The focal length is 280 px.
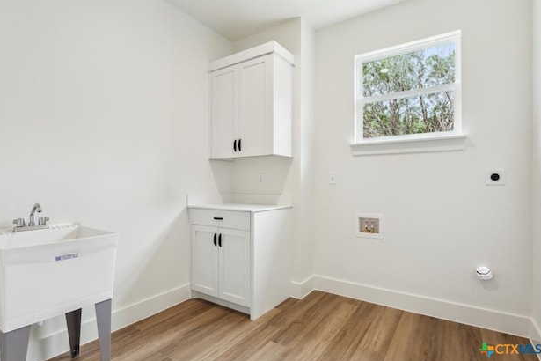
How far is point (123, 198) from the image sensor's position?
2.19 meters

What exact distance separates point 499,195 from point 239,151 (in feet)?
7.00

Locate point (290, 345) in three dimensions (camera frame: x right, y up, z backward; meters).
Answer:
(0.14, -1.12, -1.93)

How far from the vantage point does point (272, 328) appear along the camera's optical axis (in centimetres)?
214

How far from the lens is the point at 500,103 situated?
2097 mm

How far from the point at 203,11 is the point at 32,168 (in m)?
1.95

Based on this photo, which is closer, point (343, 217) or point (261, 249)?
point (261, 249)

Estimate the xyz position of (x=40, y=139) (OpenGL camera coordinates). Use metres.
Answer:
(-1.42, 0.25, -1.77)

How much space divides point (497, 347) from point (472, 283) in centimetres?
44

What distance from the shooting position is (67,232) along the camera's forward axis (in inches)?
70.7

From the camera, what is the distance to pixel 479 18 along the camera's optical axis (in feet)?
7.14

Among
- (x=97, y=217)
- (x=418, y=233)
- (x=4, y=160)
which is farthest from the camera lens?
(x=418, y=233)

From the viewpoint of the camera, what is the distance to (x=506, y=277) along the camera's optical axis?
2.07 m

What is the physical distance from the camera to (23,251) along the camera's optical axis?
4.27 feet

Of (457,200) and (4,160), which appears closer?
(4,160)

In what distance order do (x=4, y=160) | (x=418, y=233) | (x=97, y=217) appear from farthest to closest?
(x=418, y=233) → (x=97, y=217) → (x=4, y=160)

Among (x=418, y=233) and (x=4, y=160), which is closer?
(x=4, y=160)

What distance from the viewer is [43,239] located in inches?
66.4

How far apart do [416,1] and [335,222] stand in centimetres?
209

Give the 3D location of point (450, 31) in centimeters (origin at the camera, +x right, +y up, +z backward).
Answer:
(146, 121, -229)

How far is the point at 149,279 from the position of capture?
236 centimetres

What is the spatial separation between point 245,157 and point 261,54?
98cm

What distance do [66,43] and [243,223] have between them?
1.74m
